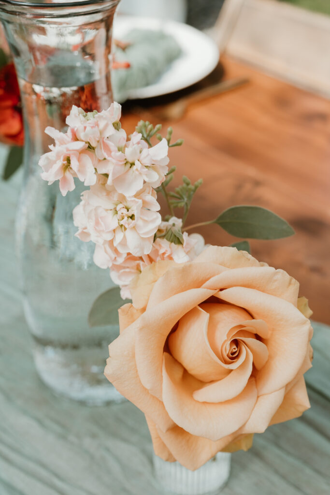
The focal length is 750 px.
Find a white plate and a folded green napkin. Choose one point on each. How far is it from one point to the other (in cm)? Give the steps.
White plate: at (184, 64), depth ~ 137.6 cm
Folded green napkin: at (142, 60), depth ~ 126.8 cm
Offset across the image ~ 7.5 cm
Depth offset = 137.6 - 126.8 = 10.8 cm
Straight-line distance = sqrt(offset across the image**2 + depth offset**2) = sqrt(7.5**2 + 10.8**2) = 13.1 cm
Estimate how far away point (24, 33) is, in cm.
53.5
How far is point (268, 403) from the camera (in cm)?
46.4
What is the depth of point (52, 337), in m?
0.644
